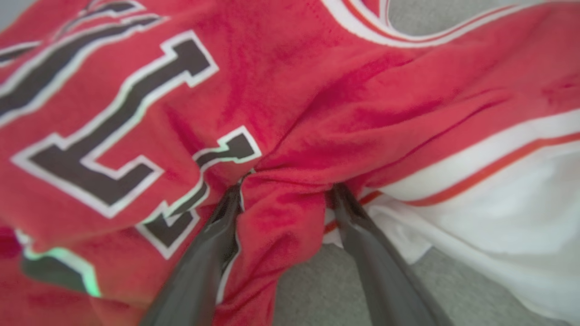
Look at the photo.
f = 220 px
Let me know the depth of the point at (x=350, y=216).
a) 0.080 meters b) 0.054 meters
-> a) 0.080 meters
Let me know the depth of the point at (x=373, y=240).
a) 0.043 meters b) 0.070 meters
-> b) 0.070 meters
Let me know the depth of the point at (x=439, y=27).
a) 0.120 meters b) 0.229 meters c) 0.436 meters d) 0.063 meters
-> a) 0.120 meters
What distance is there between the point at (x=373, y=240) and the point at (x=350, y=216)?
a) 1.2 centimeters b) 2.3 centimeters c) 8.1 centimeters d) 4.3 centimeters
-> a) 1.2 centimeters
